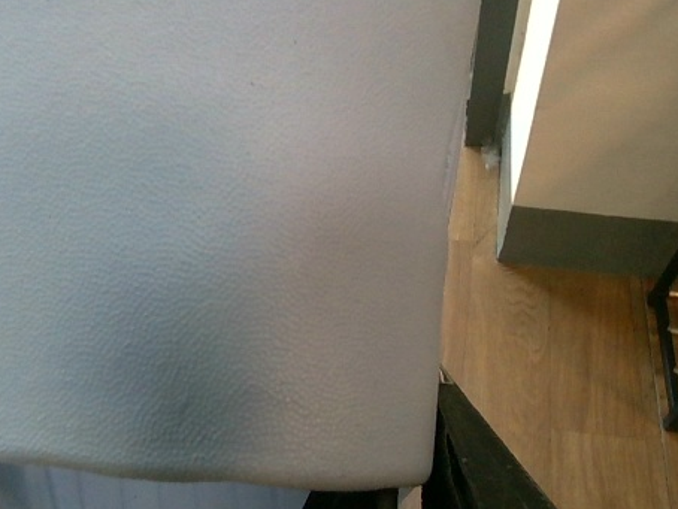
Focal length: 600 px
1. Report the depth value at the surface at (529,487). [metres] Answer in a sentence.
The surface at (529,487) has a depth from the camera of 0.069 m.
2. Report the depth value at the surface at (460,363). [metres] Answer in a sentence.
The surface at (460,363) has a depth from the camera of 0.680 m.
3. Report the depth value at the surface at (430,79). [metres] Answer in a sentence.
The surface at (430,79) has a depth from the camera of 0.071 m.
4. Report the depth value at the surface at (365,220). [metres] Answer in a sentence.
The surface at (365,220) has a depth from the camera of 0.066 m.
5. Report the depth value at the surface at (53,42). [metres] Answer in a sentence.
The surface at (53,42) has a depth from the camera of 0.062 m.
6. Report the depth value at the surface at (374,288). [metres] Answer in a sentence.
The surface at (374,288) has a depth from the camera of 0.068 m.
